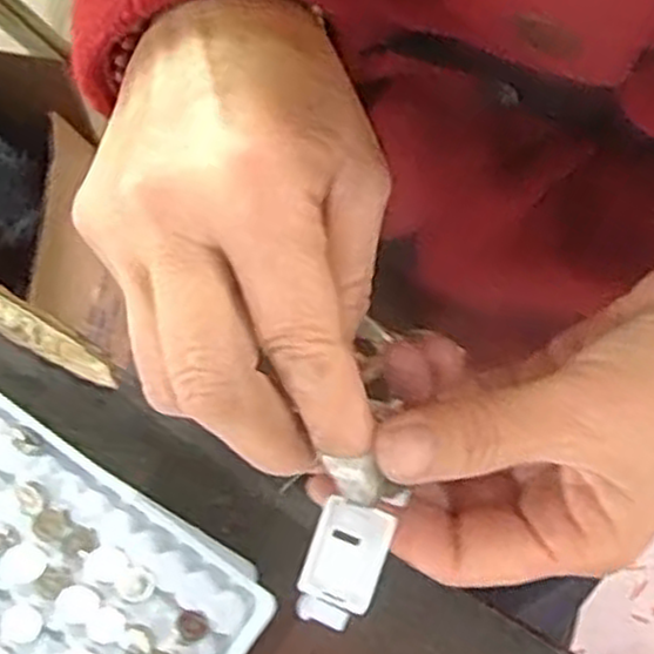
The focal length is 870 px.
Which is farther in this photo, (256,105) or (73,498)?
(73,498)

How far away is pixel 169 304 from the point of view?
20.5 cm

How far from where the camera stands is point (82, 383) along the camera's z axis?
1.069 ft

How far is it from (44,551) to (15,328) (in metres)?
0.085

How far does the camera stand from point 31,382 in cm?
32.7

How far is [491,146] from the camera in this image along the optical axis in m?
0.373

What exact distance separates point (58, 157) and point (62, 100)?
0.137 meters

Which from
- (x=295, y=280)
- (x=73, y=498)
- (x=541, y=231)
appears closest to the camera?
(x=295, y=280)

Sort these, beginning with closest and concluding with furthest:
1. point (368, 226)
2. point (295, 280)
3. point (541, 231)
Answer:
1. point (295, 280)
2. point (368, 226)
3. point (541, 231)

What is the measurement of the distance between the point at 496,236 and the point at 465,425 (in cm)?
16.5

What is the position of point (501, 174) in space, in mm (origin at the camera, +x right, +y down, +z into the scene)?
(75, -65, 372)

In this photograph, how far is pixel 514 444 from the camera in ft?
0.726

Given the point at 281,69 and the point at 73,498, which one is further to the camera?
the point at 73,498

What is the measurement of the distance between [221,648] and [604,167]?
0.238m

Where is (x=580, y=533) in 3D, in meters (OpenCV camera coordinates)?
(0.068, 0.056, 0.229)

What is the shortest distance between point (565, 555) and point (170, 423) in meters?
0.154

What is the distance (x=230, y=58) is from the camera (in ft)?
0.699

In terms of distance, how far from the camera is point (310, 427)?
0.220m

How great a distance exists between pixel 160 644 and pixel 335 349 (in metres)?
0.141

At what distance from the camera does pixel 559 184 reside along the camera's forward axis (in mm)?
364

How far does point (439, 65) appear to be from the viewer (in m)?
0.375

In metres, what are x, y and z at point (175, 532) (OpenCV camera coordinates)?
(-0.052, 0.071, 0.302)

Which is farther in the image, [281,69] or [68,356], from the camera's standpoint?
[68,356]
